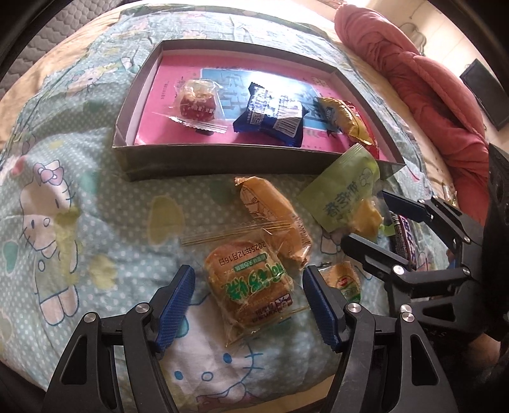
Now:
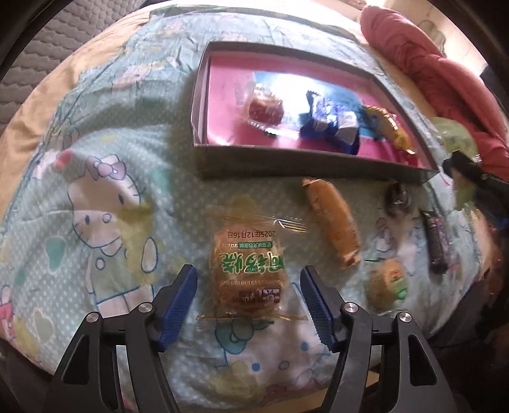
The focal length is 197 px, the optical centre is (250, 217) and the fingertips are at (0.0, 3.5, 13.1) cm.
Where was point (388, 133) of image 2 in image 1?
[343, 124]
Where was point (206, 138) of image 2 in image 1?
[135, 139]
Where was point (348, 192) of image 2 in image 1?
[291, 189]
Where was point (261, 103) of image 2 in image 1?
[189, 99]
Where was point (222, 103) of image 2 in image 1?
[160, 102]
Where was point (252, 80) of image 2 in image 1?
[197, 77]
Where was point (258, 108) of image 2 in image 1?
[185, 104]
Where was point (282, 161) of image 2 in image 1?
[206, 157]
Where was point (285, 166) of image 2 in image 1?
[211, 163]
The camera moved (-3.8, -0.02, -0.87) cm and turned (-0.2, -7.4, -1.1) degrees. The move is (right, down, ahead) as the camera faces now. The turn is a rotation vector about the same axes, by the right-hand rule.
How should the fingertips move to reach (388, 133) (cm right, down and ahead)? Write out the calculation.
Same point in image 1: (343, 124)
Lens distortion: too large to triangulate
Depth by eye ≈ 17.2 cm
Right of the camera ≈ 16.1 cm
Down from the camera ≈ -9.8 cm
Offset = (right, down, depth) − fingertips = (16.1, -9.8, 17.2) − (0.0, 3.5, 13.1) = (16.1, -13.3, 4.1) cm
Between the fingers? no
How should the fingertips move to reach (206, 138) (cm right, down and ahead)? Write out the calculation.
Same point in image 1: (135, 139)
Lens distortion: too large to triangulate
Depth by eye ≈ 14.7 cm
Right of the camera ≈ -3.5 cm
Down from the camera ≈ -6.4 cm
Offset = (right, down, depth) − fingertips = (-3.5, -6.4, 14.7) − (0.0, 3.5, 13.1) = (-3.5, -9.9, 1.6) cm
Between the fingers? no
